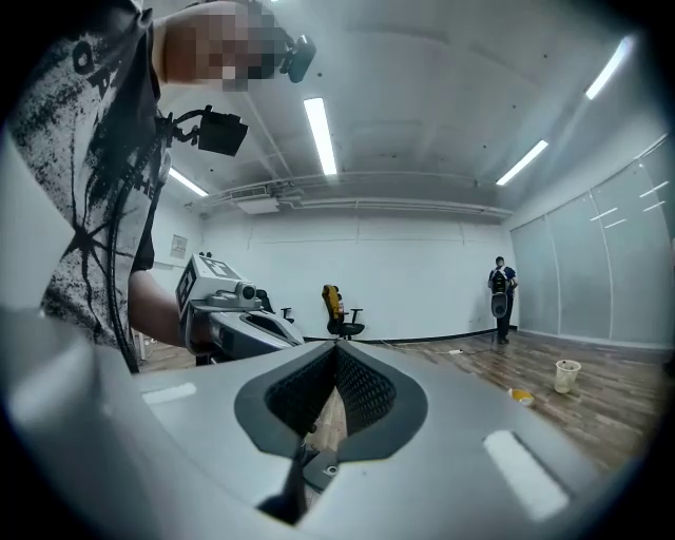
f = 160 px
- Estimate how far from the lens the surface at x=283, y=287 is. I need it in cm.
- 352.6cm
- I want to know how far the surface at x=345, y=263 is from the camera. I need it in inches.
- 136.5in
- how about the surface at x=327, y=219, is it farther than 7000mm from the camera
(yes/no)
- no
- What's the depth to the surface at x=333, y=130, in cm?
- 225.0cm
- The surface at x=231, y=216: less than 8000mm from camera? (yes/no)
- yes
